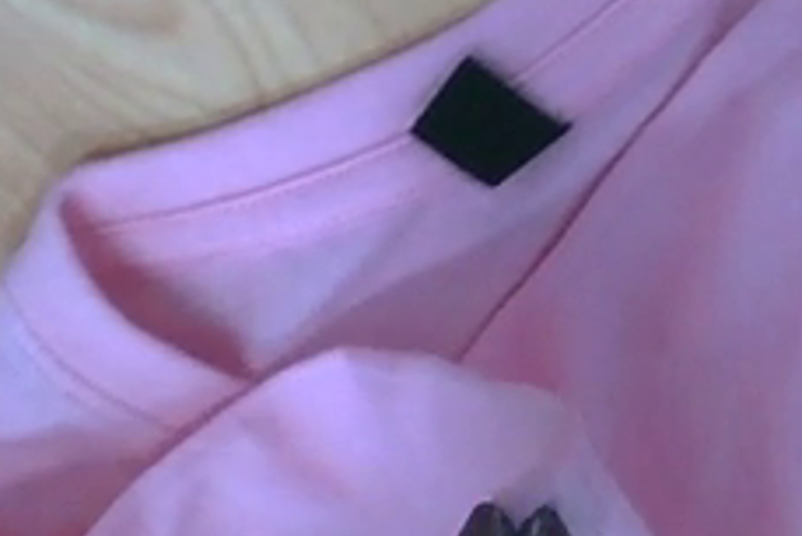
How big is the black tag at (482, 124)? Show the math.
True size ≈ 1.9 cm
Endpoints: (438, 90), (529, 160)
Apparent size = sqrt((529 - 438)^2 + (160 - 90)^2) = 115 px
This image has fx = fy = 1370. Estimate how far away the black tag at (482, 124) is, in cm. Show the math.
Depth = focal length * true size / apparent size = 1370 * 1.9 / 115 = 22.6 cm
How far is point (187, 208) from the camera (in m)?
0.224
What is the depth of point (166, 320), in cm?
23.3
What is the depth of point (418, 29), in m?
0.217
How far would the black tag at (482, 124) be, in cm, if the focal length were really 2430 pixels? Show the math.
Depth = focal length * true size / apparent size = 2430 * 1.9 / 115 = 40.1 cm
